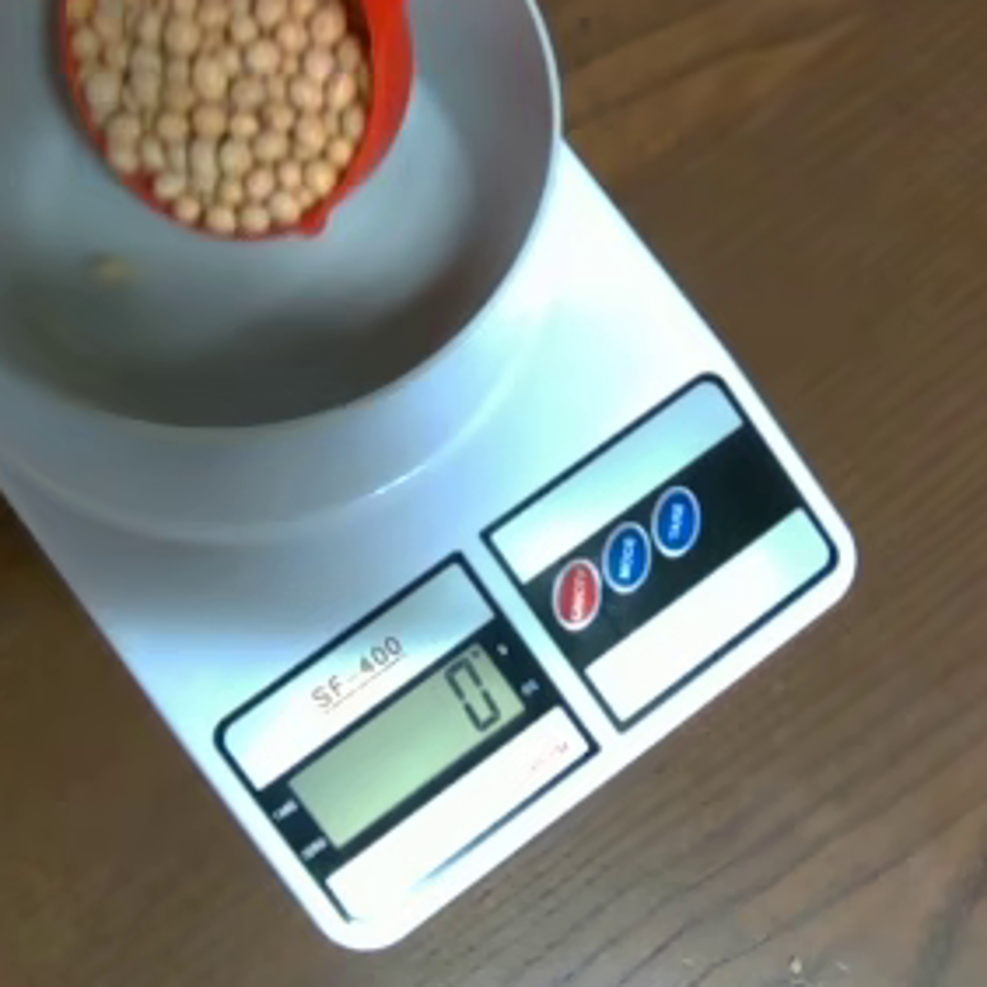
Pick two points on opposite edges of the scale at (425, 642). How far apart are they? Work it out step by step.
Real size ~ 14.9 cm
Edge pixels: (101, 629), (636, 239)
Apparent size = sqrt((636 - 101)**2 + (629 - 239)**2) = 662 px
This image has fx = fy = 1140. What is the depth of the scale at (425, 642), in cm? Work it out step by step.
Distance from the camera = focal length * real size / apparent size = 1140 * 14.9 / 662 = 25.7 cm
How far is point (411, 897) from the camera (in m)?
0.248
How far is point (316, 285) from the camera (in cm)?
24.0
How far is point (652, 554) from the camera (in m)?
0.259
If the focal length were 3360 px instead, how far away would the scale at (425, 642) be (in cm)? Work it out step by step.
Distance from the camera = focal length * real size / apparent size = 3360 * 14.9 / 662 = 75.6 cm
